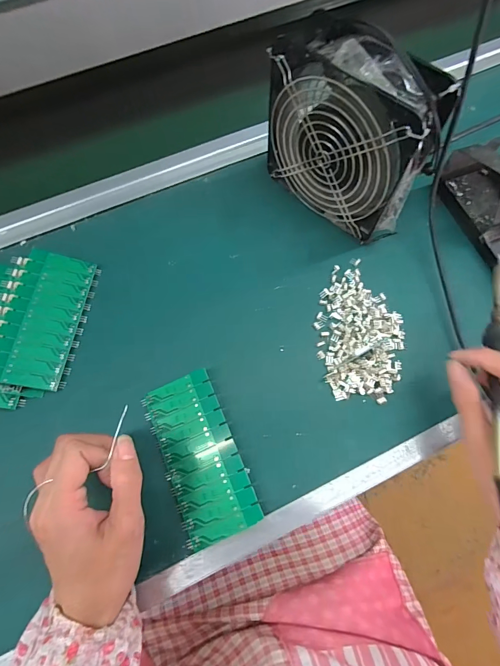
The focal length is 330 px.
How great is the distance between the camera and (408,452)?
0.296 m

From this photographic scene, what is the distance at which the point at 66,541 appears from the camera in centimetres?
19.9

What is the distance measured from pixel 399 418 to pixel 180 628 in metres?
0.348

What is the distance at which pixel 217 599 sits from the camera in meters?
0.404

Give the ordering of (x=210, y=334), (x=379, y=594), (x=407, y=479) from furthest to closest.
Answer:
(x=407, y=479) → (x=379, y=594) → (x=210, y=334)

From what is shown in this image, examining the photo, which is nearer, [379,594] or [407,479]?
[379,594]

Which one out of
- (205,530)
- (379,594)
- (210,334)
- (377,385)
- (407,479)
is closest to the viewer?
(205,530)

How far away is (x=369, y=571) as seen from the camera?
39.2 cm

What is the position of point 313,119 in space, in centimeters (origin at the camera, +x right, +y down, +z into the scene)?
(5.7, -19.2, 30.0)

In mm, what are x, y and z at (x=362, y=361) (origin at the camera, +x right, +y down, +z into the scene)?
(107, 27, 318)

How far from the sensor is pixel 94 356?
341 millimetres

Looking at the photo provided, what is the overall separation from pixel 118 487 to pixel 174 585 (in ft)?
0.371

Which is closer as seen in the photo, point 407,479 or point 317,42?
point 317,42

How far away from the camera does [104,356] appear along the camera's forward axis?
34.3cm

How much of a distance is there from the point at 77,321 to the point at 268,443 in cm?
22.7

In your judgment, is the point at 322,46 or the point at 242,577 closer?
the point at 322,46

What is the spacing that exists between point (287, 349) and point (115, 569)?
0.220 meters

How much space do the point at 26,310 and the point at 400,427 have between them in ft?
1.222

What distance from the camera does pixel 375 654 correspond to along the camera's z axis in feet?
1.120

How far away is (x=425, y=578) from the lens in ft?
2.998

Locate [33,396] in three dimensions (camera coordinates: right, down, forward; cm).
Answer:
(-20.9, 6.1, 32.1)

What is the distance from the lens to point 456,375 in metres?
0.262

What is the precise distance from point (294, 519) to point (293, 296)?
0.208 meters
